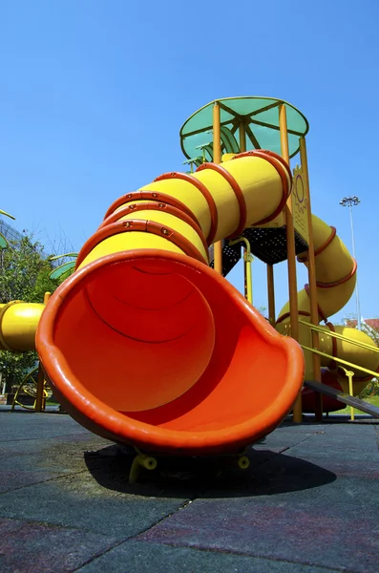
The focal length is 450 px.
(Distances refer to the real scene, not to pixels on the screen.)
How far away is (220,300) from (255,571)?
6.73 ft

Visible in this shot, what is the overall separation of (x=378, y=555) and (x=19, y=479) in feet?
5.42

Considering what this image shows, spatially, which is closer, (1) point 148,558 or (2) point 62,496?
(1) point 148,558

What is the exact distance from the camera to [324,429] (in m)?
5.59

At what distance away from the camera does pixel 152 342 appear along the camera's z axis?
12.3ft

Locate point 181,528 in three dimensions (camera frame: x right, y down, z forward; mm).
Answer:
(-25, 780, 1466)

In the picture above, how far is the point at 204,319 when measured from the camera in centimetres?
360

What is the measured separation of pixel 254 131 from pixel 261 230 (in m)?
2.09

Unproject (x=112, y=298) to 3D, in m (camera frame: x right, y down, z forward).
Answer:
(-0.64, 0.10, 3.75)

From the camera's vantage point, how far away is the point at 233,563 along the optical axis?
1.18m

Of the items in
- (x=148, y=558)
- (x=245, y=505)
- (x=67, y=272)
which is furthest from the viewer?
(x=67, y=272)

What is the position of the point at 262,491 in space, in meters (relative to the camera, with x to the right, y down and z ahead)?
(0.32, 0.92, 2.04)

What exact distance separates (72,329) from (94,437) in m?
1.49

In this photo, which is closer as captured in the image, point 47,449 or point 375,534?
point 375,534

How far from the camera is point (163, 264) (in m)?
2.78

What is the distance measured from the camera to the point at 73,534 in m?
1.38

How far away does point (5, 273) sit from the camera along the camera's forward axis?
18.3 metres

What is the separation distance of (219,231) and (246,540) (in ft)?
12.1

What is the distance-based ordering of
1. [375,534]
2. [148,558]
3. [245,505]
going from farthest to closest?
[245,505] > [375,534] > [148,558]

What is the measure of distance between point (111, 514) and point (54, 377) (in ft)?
2.11

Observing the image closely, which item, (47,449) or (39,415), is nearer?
(47,449)

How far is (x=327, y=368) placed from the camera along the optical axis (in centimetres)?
913

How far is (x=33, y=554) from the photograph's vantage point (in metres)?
1.22
